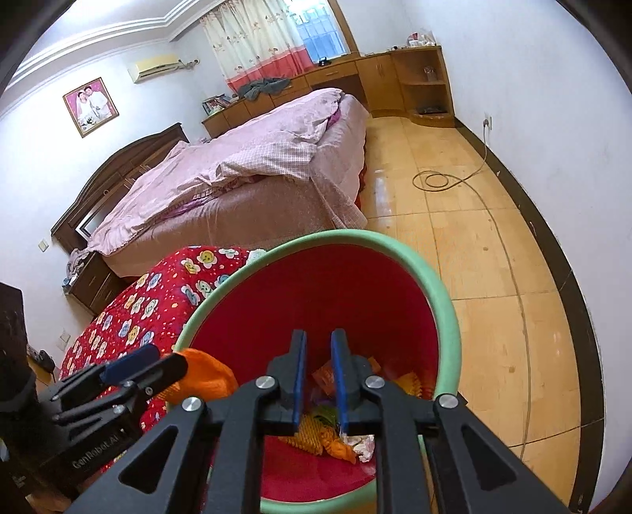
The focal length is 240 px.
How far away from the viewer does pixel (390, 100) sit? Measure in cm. Roughly 210.8 cm from the viewpoint.
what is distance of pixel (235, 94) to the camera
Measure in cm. It's roughly 267.2 cm from the lens.
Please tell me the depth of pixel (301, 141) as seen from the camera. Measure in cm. I'd estimate 73.0 cm.
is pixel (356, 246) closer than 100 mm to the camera No.
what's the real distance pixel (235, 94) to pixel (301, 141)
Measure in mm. My estimate is 3140 mm.
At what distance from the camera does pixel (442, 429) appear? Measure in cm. It's about 5.5 cm away.
